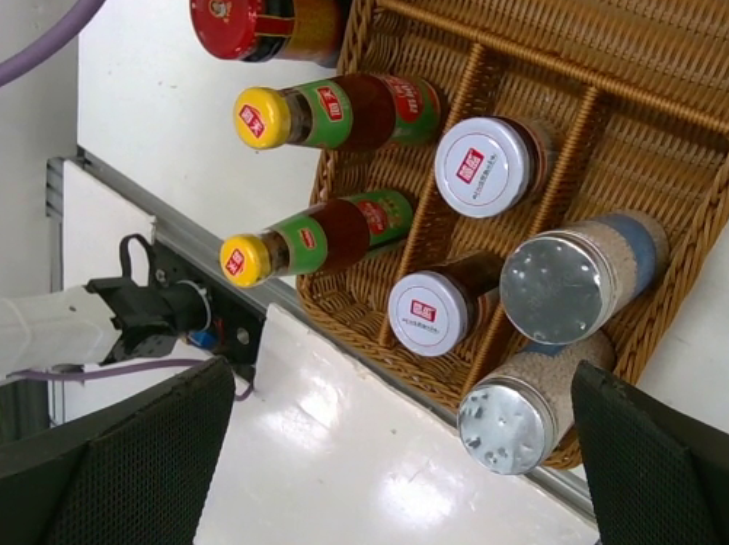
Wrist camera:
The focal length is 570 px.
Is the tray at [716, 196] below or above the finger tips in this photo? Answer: above
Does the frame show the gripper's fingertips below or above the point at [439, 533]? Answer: above
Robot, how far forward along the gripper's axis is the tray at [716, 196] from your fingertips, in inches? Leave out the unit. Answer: 6.9
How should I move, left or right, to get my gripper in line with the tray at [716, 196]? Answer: right
